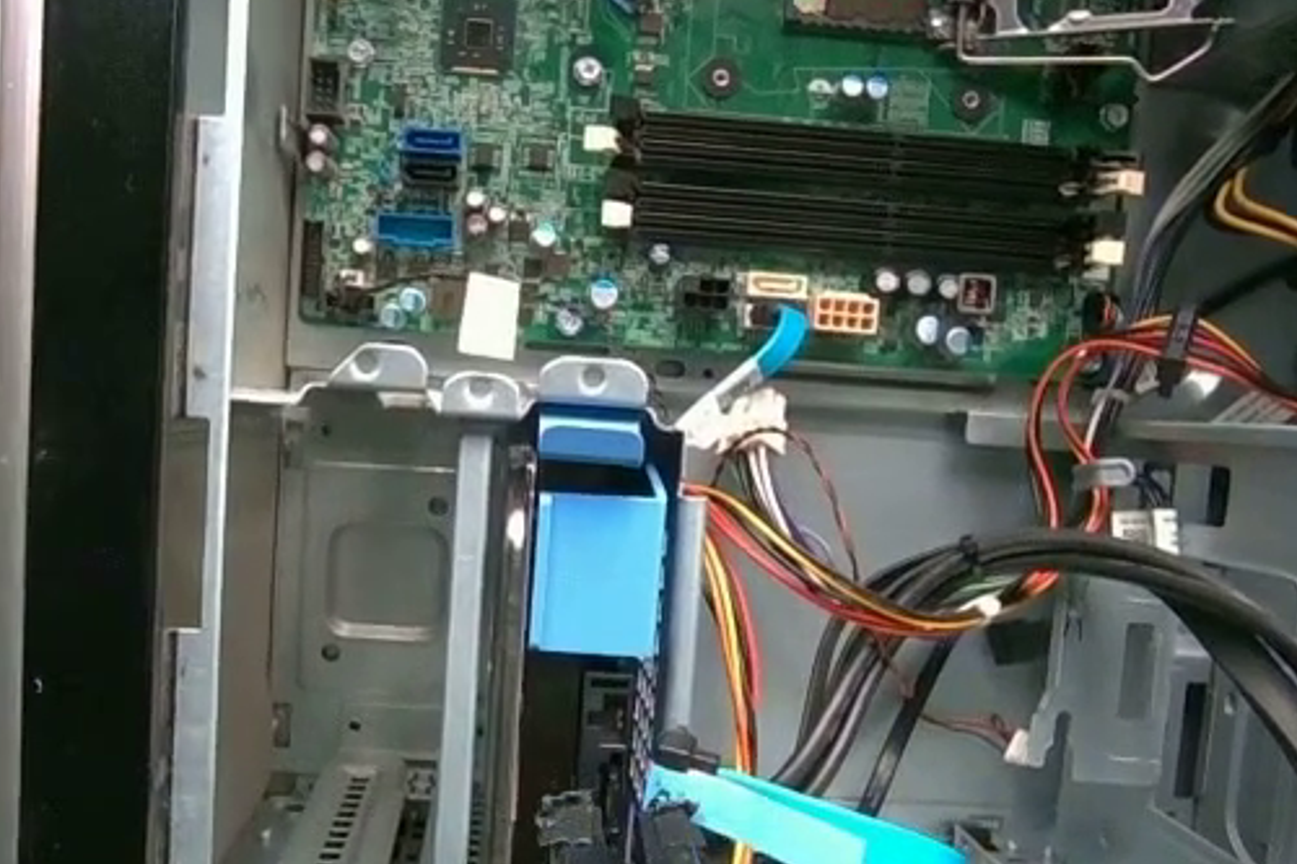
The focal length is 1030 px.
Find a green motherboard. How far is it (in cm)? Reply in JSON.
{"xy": [686, 35], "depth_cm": 29.8}
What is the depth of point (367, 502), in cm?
32.1
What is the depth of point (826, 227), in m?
0.298
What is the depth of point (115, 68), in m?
0.142
